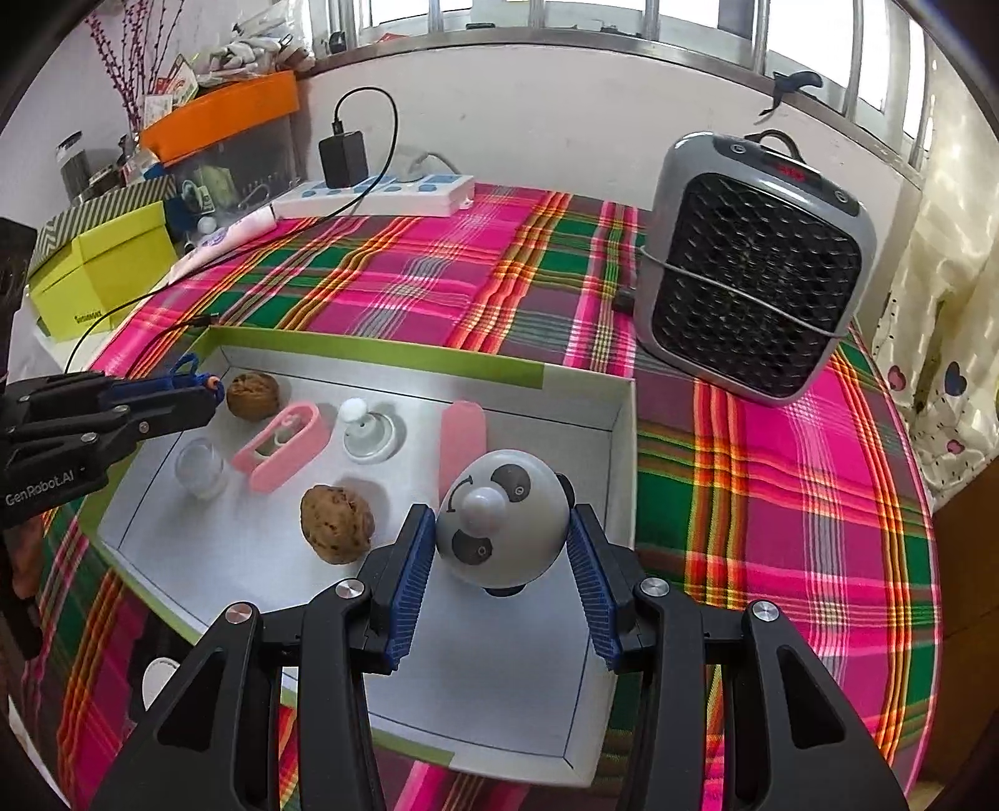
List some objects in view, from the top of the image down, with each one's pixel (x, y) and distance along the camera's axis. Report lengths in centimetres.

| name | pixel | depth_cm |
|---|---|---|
| black power adapter | [343, 159] | 33.1 |
| clear plastic storage box | [236, 175] | 37.6 |
| white shallow box | [441, 195] | 32.3 |
| white tube | [261, 221] | 33.8 |
| gray space heater | [754, 267] | 13.5 |
| clear plastic cup | [200, 469] | 14.1 |
| white shallow box | [516, 688] | 10.8 |

